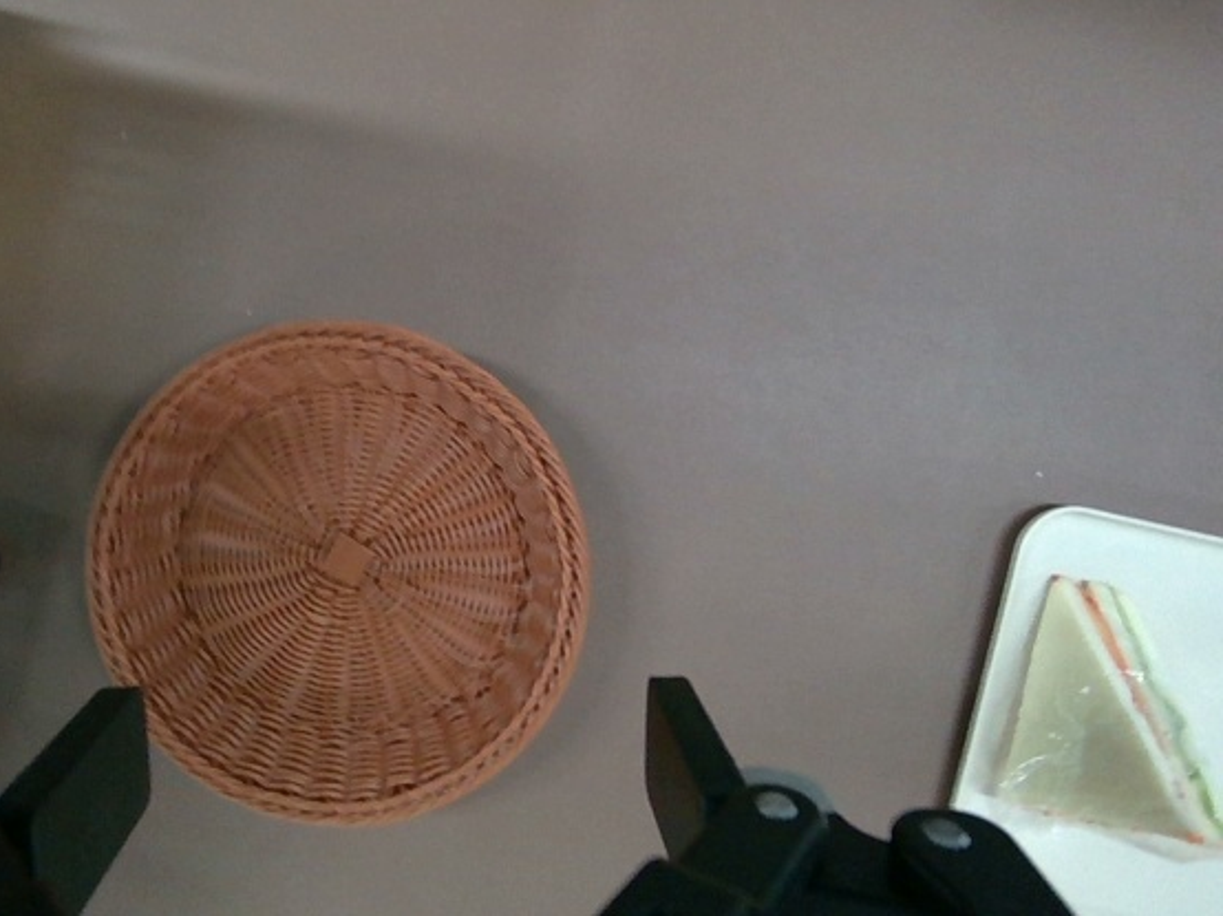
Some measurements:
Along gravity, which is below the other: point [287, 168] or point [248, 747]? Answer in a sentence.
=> It's point [287, 168].
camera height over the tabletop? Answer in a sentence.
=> It's 54.1 cm up.
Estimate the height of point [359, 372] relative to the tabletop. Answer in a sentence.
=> Its height is 2.9 cm.
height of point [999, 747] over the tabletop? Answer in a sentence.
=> It's 0.0 cm up.
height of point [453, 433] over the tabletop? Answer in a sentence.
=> It's 1.7 cm up.
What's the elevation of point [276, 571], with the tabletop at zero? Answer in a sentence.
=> It's 1.6 cm up.
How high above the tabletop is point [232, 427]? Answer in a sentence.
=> Its height is 1.8 cm.
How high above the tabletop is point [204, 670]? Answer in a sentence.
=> It's 1.9 cm up.
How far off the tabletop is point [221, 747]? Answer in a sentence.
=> It's 4.0 cm up.
